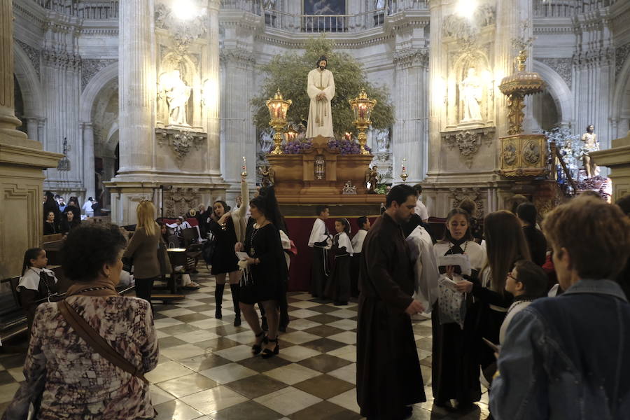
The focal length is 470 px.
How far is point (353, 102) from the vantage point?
36.6 feet

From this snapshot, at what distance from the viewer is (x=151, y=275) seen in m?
5.73

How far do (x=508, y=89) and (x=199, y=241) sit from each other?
8.71m

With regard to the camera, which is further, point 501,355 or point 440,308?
point 440,308

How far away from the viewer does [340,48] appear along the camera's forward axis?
23609 mm

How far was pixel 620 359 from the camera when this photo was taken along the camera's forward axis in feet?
4.03

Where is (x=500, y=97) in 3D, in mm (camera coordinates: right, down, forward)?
(5243, -3170, 13203)

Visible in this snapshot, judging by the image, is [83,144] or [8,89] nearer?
[8,89]

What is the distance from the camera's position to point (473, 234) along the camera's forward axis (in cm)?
641

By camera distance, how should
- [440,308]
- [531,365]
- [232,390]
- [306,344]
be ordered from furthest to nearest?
[306,344]
[232,390]
[440,308]
[531,365]

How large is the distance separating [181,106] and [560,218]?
13542 mm

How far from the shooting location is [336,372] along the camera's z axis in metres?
4.53

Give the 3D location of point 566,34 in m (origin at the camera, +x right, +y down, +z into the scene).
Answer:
(11.14, -7.76, 20.72)

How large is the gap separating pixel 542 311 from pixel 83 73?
2370 cm

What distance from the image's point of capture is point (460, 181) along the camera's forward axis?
1407cm

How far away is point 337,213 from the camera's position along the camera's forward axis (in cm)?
935

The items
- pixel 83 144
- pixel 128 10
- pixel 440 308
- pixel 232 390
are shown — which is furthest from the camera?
pixel 83 144

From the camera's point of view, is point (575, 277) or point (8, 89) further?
point (8, 89)

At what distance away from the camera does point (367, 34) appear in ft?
75.7

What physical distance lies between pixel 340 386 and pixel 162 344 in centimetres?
234

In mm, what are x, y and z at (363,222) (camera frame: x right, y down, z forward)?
(787, 209, 7566)

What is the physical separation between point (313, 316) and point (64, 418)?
16.5ft

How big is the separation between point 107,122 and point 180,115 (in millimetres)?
13271
